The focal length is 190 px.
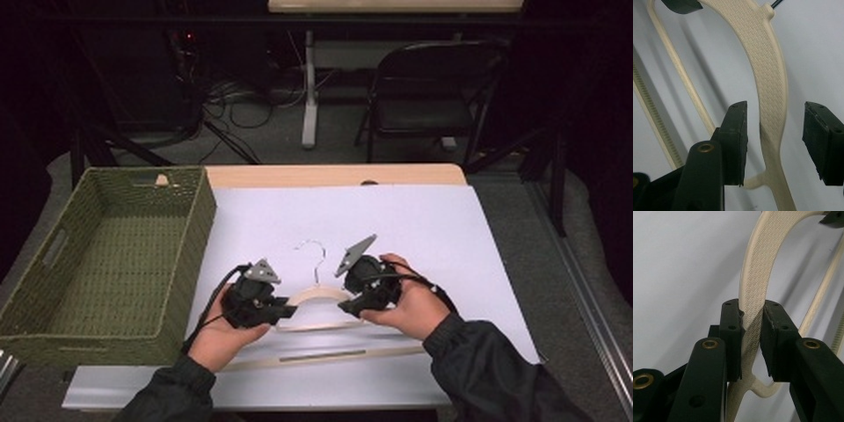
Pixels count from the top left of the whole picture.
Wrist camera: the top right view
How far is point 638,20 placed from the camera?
196 mm

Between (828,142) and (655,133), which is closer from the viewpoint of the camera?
(828,142)

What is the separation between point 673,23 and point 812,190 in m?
0.20

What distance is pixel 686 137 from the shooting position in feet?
0.56

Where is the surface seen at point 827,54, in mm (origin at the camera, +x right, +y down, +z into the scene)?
(87, -49, 176)

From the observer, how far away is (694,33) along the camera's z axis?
190 mm

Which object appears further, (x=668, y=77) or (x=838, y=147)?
(x=668, y=77)

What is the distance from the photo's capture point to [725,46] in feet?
0.61

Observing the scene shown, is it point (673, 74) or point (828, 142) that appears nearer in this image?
point (828, 142)

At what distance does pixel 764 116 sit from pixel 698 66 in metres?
0.11

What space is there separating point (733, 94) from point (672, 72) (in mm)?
61

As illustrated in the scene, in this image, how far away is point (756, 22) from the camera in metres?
0.08

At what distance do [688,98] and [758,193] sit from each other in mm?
101

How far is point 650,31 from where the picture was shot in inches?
7.61

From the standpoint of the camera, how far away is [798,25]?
18.5 centimetres

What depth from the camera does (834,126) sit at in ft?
0.23

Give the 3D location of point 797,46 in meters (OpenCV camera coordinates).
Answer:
(0.057, -0.058, 0.181)
